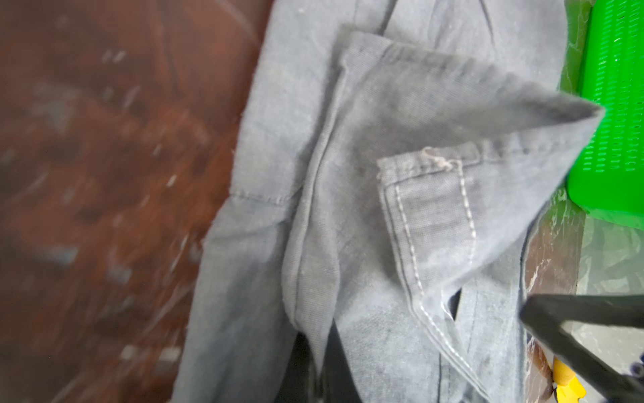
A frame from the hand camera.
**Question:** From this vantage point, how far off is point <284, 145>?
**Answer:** roughly 0.086 m

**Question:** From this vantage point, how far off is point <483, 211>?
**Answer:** roughly 0.079 m

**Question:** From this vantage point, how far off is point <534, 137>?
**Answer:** roughly 0.073 m

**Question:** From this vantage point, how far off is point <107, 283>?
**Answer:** roughly 0.066 m

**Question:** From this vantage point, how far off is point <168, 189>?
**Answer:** roughly 0.073 m

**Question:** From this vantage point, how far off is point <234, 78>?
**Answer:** roughly 0.080 m

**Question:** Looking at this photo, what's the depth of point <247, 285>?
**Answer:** roughly 0.086 m

